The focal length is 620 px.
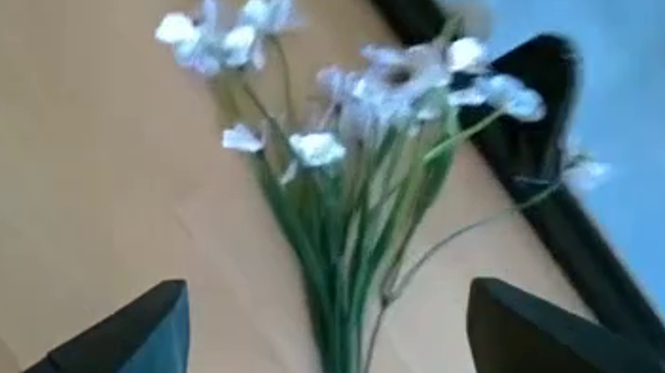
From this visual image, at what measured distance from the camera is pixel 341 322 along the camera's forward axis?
0.298m

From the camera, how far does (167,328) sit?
85mm

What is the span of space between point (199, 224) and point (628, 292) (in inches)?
9.10

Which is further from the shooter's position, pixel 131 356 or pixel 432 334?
pixel 432 334

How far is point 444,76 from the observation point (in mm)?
289

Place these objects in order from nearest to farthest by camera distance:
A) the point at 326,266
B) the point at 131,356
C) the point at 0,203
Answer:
the point at 131,356, the point at 0,203, the point at 326,266

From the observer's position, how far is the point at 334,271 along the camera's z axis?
11.79 inches

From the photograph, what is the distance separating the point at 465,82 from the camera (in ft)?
0.967

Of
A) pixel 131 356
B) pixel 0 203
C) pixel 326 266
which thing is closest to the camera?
pixel 131 356

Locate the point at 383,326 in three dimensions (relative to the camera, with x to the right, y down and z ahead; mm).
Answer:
(25, 70, 308)

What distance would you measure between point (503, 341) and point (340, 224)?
20.7 centimetres

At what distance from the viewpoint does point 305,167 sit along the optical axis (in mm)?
304

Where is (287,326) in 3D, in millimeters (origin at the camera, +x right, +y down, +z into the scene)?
(-22, 68, 293)

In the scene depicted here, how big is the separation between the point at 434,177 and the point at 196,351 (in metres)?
0.141

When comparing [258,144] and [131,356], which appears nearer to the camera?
[131,356]

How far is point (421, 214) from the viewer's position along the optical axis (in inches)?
12.10

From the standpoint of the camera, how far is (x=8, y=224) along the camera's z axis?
0.852ft

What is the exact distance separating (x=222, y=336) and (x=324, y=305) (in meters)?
0.051

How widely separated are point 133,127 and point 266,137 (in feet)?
0.211

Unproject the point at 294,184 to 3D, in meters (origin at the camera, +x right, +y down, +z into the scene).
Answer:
(-0.019, -0.001, 0.304)

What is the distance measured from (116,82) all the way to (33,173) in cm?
5.8

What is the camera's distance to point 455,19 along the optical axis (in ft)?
1.096

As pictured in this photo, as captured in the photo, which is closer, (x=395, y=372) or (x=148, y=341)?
(x=148, y=341)
